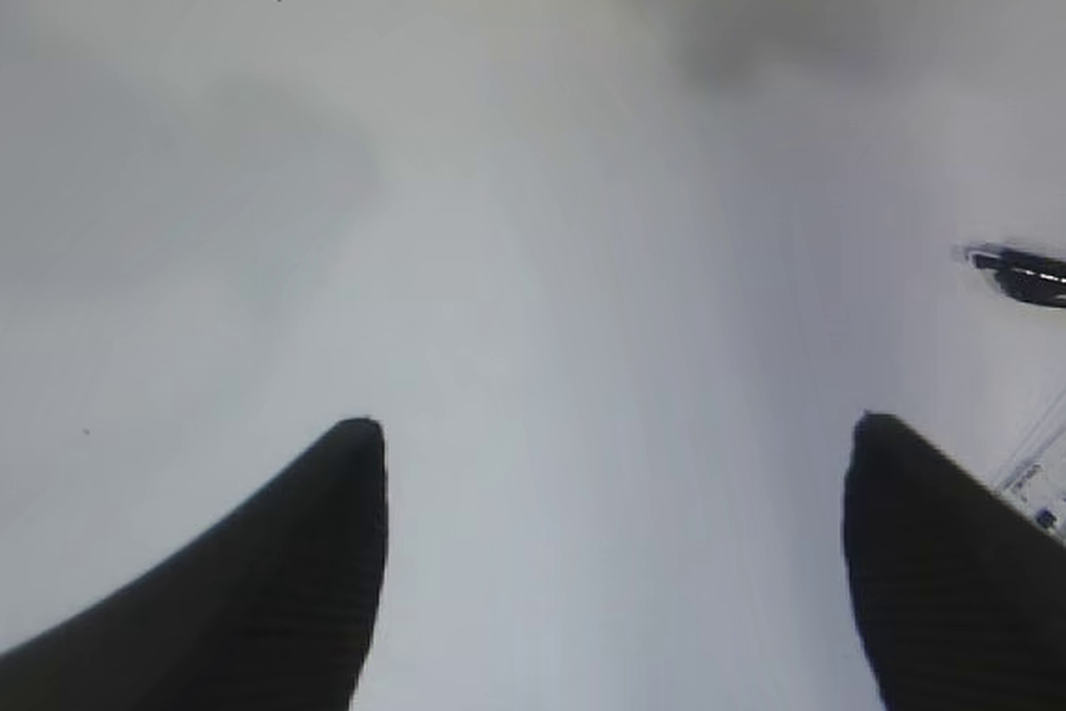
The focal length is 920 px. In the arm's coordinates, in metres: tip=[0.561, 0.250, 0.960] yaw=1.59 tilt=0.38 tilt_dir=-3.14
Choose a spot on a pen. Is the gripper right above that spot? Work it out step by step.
Pen: pixel (1031, 278)
Where the gripper would land: (602, 341)
Offset right in the image ≈ 0.140 m
Offset up in the image ≈ 0.023 m
Image right, in the arm's axes = (cos(yaw), sin(yaw)) = (cos(1.59), sin(1.59)) = (-0.019, 1.000)
Image up, in the arm's axes = (-sin(yaw), cos(yaw)) = (-1.000, -0.019)
Move = offset right · image right + offset up · image up = 0.140 · (-0.019, 1.000) + 0.023 · (-1.000, -0.019) = (-0.026, 0.140) m
Target = tip + move = (0.561, 0.250) + (-0.026, 0.140) = (0.535, 0.390) m
Length of the move = √((-0.026)² + 0.140²) = 0.142 m
Lined up (within 0.02 m)? 0.142 ≥ 0.02, so no
